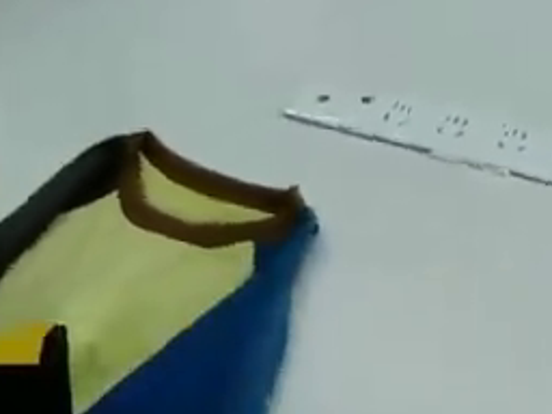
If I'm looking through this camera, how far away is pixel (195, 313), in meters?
Pixel (195, 313) sits about 0.220 m away.
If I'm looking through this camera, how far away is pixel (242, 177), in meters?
Pixel (242, 177) sits about 0.307 m away.
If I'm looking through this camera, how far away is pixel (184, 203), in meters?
Pixel (184, 203) sits about 0.290 m away.
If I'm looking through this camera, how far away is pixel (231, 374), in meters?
Pixel (231, 374) sits about 0.191 m away.
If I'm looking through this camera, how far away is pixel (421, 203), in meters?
Pixel (421, 203) sits about 0.258 m away.
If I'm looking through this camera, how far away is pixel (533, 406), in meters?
Pixel (533, 406) sits about 0.162 m away.
